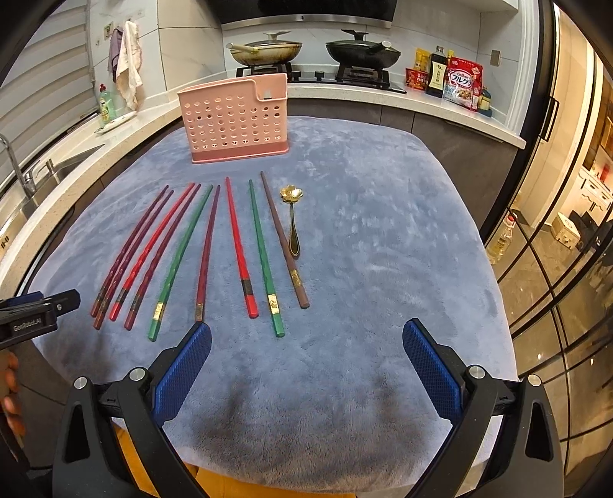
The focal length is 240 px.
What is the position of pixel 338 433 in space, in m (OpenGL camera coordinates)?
(0.022, -0.129, -0.138)

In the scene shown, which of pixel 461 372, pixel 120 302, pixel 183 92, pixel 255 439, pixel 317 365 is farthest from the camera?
pixel 183 92

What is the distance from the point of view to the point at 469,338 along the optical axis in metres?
0.18

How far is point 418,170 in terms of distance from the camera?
0.38 m

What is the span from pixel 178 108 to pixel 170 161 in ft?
1.26

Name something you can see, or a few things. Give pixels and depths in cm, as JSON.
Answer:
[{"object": "gold spoon", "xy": [293, 218], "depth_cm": 28.4}, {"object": "pink perforated utensil holder", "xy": [233, 118], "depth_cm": 33.2}, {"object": "blue-grey cloth", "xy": [383, 237], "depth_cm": 26.6}]

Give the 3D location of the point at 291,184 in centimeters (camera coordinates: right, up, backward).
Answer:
(-2.3, 10.5, -33.3)

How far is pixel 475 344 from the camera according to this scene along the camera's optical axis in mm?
180

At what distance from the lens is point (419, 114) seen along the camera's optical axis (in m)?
0.65

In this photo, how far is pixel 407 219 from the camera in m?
0.29

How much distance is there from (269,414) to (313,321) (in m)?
0.09

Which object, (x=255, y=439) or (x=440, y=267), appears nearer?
(x=255, y=439)

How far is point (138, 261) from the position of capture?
0.23m

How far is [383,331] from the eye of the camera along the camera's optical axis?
0.637ft

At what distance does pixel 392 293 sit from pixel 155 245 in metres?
0.28

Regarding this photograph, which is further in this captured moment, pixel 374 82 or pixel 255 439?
pixel 374 82

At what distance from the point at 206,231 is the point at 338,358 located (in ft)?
0.68

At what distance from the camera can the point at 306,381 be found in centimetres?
16.7
